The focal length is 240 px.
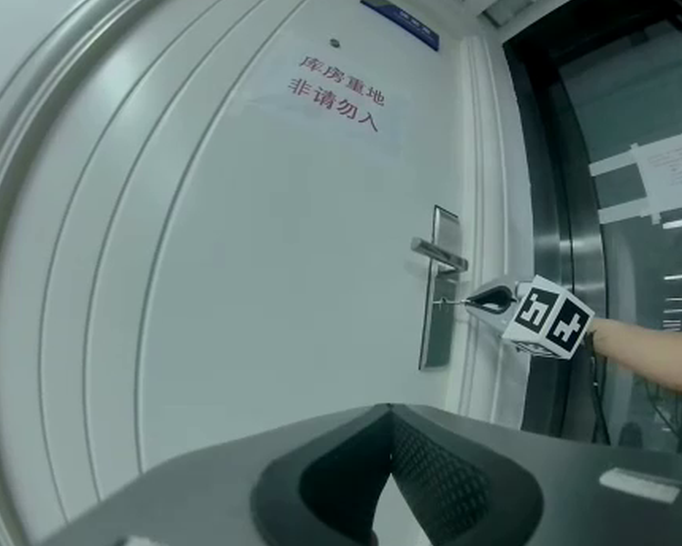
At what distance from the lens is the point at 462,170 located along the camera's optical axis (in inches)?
19.88

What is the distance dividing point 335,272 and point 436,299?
20.5 cm

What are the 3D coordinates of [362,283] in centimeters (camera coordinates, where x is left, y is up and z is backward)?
(-3.4, -1.6, -38.5)

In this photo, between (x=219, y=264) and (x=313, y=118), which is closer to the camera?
(x=219, y=264)

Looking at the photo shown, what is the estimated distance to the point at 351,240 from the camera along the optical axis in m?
0.386

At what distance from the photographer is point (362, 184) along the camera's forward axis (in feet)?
1.328

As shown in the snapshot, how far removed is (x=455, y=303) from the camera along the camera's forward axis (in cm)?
43.6

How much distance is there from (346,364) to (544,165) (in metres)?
0.808

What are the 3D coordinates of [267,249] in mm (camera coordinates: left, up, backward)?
(105, 33, -341)

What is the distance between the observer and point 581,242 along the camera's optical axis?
1.516ft

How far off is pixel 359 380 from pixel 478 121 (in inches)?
28.10

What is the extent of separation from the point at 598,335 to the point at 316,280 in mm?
396

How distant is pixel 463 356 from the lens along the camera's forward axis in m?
0.411

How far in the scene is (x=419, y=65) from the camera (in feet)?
1.670

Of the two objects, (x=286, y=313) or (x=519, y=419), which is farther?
(x=519, y=419)

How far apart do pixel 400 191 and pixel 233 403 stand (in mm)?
443

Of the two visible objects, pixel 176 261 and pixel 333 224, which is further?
pixel 333 224

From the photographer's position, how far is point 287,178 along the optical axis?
1.188 ft

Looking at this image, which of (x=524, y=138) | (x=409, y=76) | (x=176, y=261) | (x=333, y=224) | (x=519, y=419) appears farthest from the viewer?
(x=524, y=138)

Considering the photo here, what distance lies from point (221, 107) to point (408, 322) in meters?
0.479

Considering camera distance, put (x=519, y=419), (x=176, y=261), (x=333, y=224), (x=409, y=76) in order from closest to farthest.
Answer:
(x=176, y=261) < (x=333, y=224) < (x=519, y=419) < (x=409, y=76)

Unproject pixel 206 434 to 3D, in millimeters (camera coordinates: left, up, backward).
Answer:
(193, -214, -278)

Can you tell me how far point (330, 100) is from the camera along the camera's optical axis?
1.321 feet
